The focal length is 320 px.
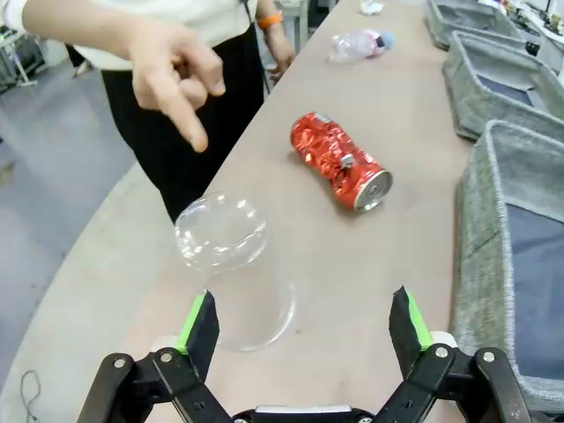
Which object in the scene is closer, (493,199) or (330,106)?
(493,199)

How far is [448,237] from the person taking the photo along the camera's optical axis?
0.982 feet

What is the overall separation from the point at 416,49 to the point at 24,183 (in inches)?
100.90

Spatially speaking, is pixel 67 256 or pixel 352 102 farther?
pixel 67 256

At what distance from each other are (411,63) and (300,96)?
26.1cm

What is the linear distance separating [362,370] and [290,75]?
0.46m

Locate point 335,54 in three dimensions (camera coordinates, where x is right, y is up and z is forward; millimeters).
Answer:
(91, 290, 516)

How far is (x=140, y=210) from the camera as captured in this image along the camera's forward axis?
159.6 centimetres

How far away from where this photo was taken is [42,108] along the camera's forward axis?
2.48m

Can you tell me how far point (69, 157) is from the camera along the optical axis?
193.0cm

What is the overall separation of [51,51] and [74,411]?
4.06 m

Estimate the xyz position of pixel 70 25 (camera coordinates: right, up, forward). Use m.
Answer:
(-0.239, 0.212, 0.250)

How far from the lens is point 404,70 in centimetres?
51.9

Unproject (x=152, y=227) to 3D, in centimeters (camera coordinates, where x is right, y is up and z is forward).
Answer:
(-66.3, -5.6, 151.8)

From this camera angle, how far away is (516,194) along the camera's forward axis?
0.32 metres

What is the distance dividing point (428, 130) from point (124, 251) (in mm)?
1457

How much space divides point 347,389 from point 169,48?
13.05 inches

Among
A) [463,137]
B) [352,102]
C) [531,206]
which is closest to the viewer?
[531,206]

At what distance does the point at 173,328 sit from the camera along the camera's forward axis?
256 millimetres

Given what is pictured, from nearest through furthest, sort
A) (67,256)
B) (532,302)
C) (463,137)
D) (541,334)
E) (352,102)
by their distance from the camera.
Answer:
1. (541,334)
2. (532,302)
3. (463,137)
4. (352,102)
5. (67,256)

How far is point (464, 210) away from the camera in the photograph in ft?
0.95

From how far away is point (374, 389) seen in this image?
8.57 inches
